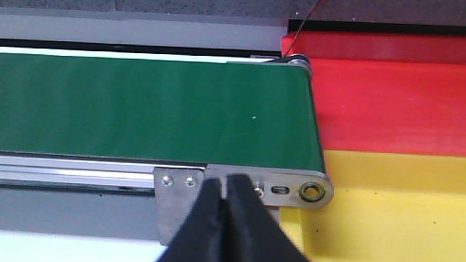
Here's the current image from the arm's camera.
Compared with the fingertips, the yellow tray near (415,236) sits off to the side by 133 mm right.
Along the tool axis, the yellow tray near (415,236) sits beyond the tool tip by 170 mm.
